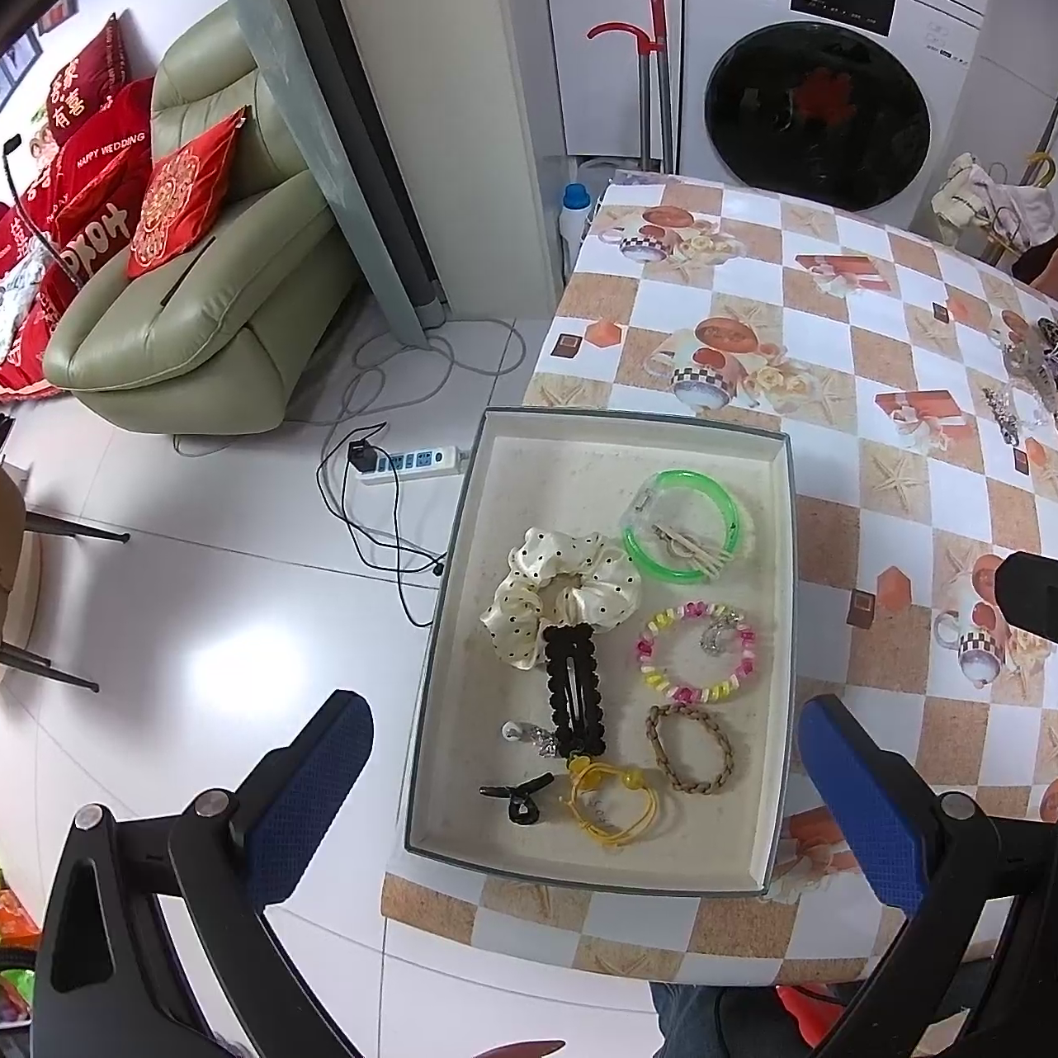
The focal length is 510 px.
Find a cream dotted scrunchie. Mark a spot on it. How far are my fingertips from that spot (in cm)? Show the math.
Where the fingertips would meet: at (582, 681), depth ~ 13.1 cm
Cream dotted scrunchie: at (556, 592), depth ~ 30.5 cm
Ahead = object depth - fingertip depth = 30.5 - 13.1 = 17.4 cm
Right of the fingertips ~ -1.6 cm
Down from the fingertips ~ -0.9 cm
Total distance = sqrt(ahead**2 + right**2 + down**2) = sqrt(17.4**2 + (-1.6)**2 + (-0.9)**2) = 17.5 cm
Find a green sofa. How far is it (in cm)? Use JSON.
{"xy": [205, 299], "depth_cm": 57.6}
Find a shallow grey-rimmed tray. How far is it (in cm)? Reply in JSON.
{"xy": [780, 580], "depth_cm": 31.6}
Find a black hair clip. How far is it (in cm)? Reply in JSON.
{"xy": [572, 687], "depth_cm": 28.8}
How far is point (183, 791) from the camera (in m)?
0.813
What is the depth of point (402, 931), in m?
0.714
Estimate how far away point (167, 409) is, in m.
0.828
